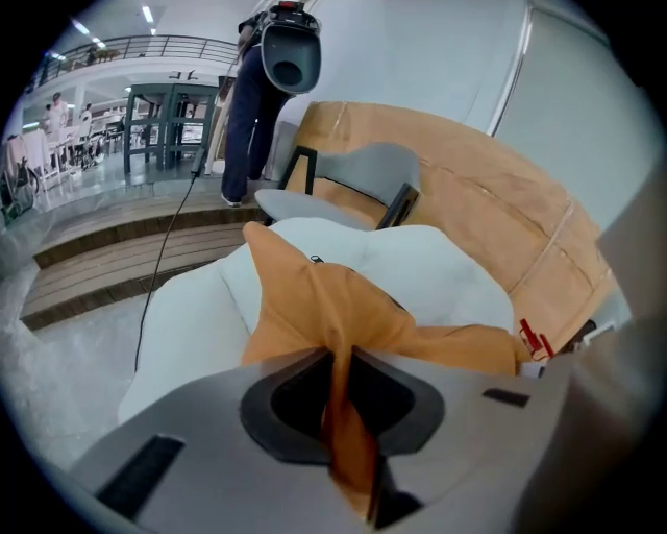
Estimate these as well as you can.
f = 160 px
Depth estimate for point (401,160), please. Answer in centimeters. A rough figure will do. 54 centimeters
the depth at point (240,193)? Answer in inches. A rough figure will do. 33 inches
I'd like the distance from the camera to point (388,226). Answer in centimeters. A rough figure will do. 39 centimeters
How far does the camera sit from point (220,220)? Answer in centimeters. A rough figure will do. 82 centimeters
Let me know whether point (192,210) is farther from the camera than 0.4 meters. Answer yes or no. yes
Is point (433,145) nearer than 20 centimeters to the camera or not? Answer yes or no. no
